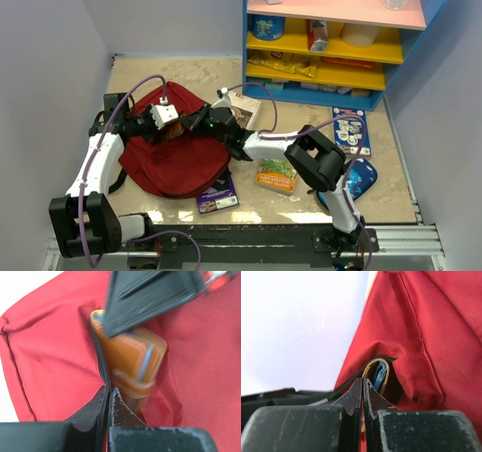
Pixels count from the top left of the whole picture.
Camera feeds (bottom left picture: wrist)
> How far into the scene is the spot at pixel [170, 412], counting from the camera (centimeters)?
Maybe 19.2 centimeters.
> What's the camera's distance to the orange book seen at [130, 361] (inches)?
Roughly 5.9 inches.
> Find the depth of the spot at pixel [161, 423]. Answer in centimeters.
Roughly 19.0 centimeters from the viewpoint.
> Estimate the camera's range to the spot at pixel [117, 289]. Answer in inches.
I'd say 4.9 inches.
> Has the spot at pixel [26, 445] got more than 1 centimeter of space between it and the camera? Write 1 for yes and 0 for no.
1
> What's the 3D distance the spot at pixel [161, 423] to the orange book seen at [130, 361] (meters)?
~0.089 meters
